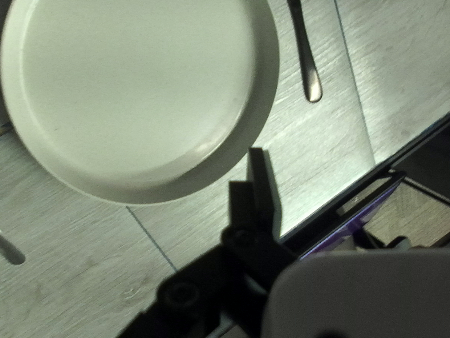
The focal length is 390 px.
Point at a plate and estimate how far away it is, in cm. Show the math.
Pixel: (140, 47)
Opposite edges: (2, 86), (276, 86)
Apparent size = 276 - 2 = 274 px
Physical size ≈ 24.7 cm
Distance from the camera = focal length × physical size / apparent size = 390 × 24.7 / 274 = 35.2 cm
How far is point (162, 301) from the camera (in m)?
0.093
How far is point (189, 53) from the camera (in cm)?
37.3
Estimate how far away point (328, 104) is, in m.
0.479
